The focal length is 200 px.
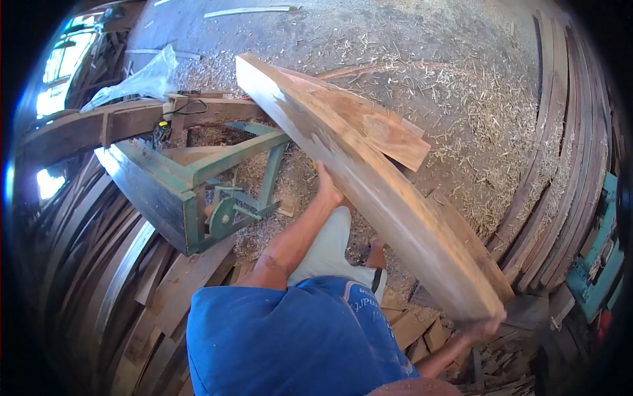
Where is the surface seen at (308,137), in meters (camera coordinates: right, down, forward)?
(-0.039, -0.189, 0.552)

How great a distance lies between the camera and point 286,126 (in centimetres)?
61.5

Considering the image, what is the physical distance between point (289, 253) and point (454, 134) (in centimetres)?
100.6

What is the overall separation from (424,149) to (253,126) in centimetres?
82.8

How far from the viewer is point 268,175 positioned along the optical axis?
0.97 m

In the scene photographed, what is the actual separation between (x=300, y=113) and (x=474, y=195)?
3.447ft

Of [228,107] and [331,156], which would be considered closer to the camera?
[331,156]

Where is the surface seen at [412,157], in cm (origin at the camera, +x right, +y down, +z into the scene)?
(39.0, -20.1, 80.7)

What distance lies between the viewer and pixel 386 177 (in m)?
0.41

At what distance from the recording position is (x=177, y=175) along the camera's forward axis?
47.9cm

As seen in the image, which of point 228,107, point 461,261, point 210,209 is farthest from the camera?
point 228,107

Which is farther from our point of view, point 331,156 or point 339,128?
point 331,156

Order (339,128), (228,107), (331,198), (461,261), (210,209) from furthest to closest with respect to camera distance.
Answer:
1. (228,107)
2. (210,209)
3. (331,198)
4. (339,128)
5. (461,261)

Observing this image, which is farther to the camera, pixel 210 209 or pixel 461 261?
pixel 210 209

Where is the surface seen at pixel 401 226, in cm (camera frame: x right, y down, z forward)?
(17.8, 5.0, 43.3)

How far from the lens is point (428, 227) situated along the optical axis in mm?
374

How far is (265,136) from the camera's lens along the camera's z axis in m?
0.77

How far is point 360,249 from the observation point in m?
1.30

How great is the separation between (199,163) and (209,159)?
4.0 cm

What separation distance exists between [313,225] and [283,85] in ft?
1.39

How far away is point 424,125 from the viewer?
892mm

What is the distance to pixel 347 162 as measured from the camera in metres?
0.48

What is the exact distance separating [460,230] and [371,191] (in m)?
0.77
